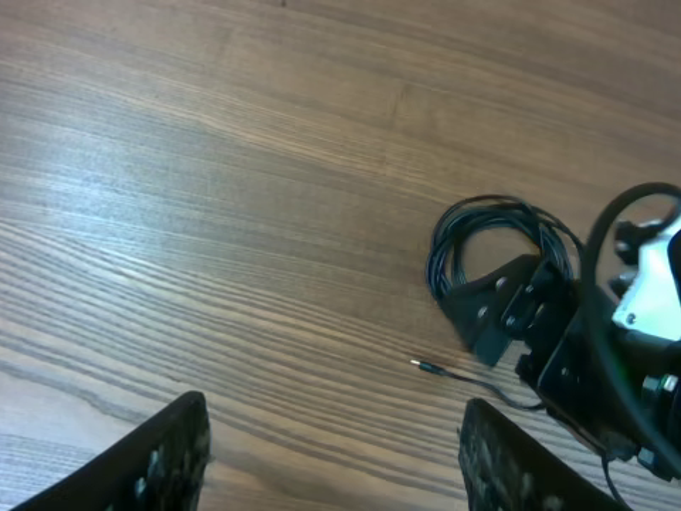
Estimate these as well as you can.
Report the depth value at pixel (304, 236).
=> ~39.3 centimetres.
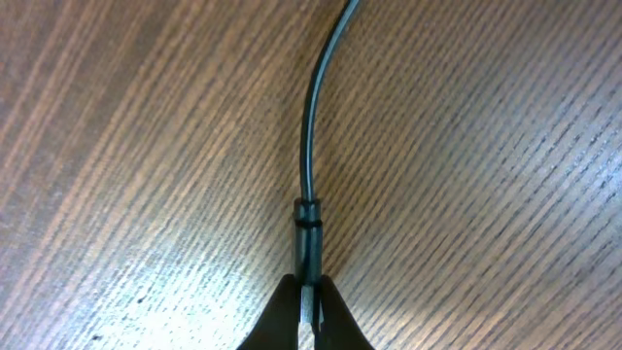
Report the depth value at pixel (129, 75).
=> ~9.3 centimetres.
